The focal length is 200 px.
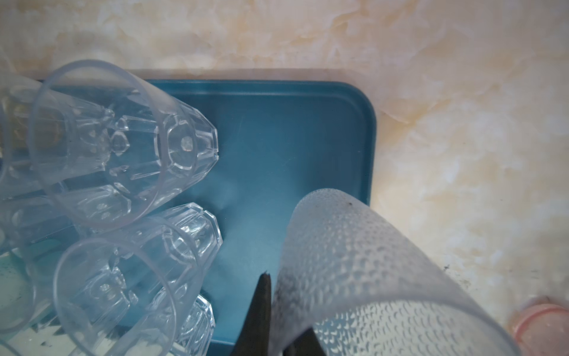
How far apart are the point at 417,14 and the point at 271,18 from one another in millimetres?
117

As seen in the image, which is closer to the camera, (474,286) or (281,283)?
(281,283)

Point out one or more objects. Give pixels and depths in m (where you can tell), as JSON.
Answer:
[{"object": "teal-blue tray", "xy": [277, 129], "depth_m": 0.180}, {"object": "frosted clear glass", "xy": [369, 271]}]

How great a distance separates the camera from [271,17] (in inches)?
6.79

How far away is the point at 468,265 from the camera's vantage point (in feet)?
0.593

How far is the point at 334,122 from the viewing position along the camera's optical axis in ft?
0.568

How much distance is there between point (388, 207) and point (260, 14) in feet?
0.644

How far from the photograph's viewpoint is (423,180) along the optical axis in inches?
6.89

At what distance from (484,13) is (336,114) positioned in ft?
0.424

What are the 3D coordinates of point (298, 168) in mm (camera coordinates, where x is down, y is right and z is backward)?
(0, 20, -183)

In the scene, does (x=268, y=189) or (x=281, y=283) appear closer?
(x=281, y=283)

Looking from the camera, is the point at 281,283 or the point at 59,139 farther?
the point at 59,139

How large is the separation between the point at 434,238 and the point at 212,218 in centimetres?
20.7

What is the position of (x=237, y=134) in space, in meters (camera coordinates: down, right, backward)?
(-0.030, -0.036, -0.185)

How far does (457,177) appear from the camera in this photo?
0.562ft

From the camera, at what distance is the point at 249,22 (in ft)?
0.575

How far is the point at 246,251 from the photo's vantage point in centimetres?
20.1

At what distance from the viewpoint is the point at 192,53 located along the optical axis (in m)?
0.185
